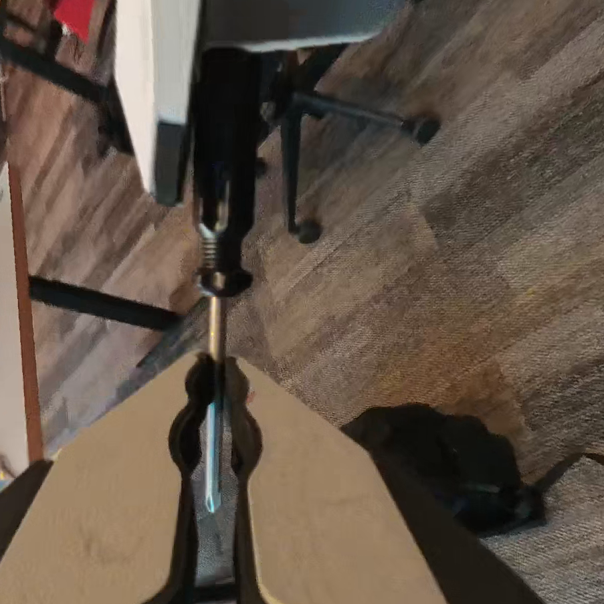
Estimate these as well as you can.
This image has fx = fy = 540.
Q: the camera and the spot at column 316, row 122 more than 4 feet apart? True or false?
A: true
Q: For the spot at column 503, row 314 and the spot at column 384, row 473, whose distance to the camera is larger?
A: the spot at column 503, row 314
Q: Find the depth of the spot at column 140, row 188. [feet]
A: about 8.3 feet
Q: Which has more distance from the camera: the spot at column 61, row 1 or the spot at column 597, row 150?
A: the spot at column 61, row 1
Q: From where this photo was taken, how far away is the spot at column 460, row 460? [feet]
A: about 3.2 feet
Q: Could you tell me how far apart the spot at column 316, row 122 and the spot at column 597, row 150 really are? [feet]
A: about 2.7 feet
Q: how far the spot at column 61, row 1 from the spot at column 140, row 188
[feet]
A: about 3.9 feet
